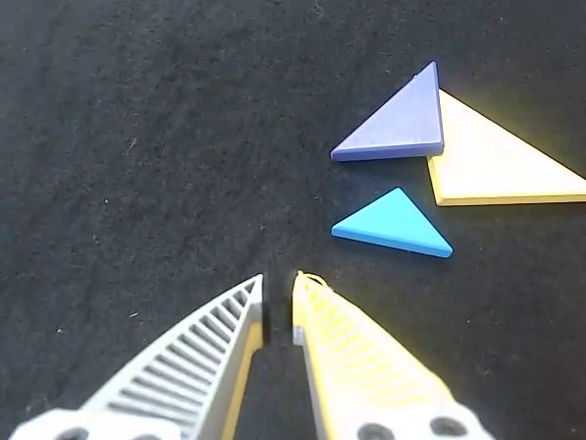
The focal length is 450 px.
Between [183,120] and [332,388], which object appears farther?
[183,120]

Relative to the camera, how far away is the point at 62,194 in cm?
19.7

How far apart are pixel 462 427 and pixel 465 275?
0.368 ft

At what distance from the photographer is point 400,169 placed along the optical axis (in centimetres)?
20.3

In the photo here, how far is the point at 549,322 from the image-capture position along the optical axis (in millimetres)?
174

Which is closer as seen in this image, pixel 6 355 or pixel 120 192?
pixel 6 355

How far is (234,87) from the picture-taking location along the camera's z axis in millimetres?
223

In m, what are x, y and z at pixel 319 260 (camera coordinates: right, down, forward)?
(0.011, 0.017, 0.184)

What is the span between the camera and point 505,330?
17.3 centimetres

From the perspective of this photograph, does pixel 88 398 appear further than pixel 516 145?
No

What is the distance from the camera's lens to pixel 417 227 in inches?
7.13

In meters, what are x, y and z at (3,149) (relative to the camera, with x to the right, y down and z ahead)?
(-0.135, -0.033, 0.206)

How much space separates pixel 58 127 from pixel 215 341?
0.527 ft

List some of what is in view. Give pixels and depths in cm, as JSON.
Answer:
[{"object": "blue triangle", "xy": [393, 223], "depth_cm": 18.2}]

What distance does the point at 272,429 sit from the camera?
0.519ft

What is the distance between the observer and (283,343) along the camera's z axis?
16.9cm

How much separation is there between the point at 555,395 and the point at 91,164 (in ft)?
0.688

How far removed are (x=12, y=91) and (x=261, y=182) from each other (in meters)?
0.136
